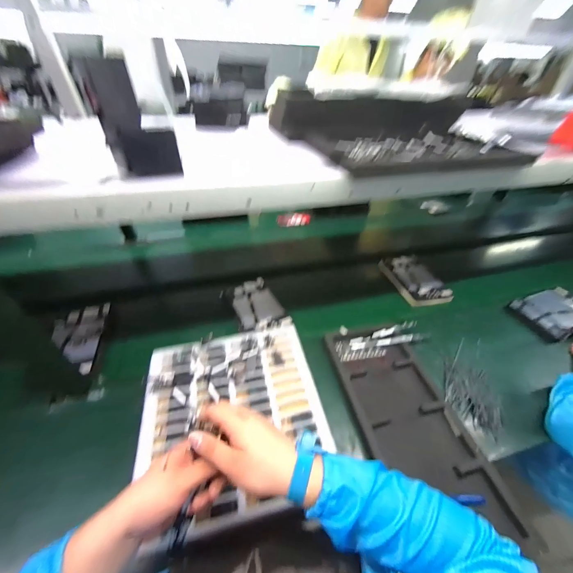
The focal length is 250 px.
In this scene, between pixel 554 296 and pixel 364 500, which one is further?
pixel 554 296

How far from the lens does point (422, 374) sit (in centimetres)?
65.4

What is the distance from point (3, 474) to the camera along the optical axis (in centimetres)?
51.1

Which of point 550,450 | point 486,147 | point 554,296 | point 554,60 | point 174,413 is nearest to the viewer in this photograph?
point 174,413

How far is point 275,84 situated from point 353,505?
1644 millimetres

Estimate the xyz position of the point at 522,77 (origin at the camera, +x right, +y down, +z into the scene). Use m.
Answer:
(1.172, -1.038, 1.250)

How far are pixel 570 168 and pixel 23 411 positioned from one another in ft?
4.404

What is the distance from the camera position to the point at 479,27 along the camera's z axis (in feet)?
4.308

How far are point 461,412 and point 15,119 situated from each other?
1.174m

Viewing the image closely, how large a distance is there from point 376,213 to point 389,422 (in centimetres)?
117.3

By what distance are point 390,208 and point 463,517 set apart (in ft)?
4.586

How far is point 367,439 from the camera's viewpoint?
0.531 m

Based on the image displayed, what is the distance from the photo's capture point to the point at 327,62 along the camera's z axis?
65.73 inches

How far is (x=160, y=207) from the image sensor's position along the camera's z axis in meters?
0.405

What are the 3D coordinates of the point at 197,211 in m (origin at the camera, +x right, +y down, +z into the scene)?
(-0.149, -0.126, 0.423)

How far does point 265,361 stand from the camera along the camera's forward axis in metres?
0.583

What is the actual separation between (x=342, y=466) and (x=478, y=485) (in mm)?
398

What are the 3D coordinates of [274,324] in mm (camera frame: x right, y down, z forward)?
(-37, 114, 764)

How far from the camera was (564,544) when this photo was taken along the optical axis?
1031mm

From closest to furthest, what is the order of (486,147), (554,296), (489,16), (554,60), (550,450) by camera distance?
(486,147) < (550,450) < (554,296) < (554,60) < (489,16)

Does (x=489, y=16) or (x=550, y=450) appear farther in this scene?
(x=489, y=16)

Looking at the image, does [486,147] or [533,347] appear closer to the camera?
[486,147]

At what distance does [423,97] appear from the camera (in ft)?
2.018
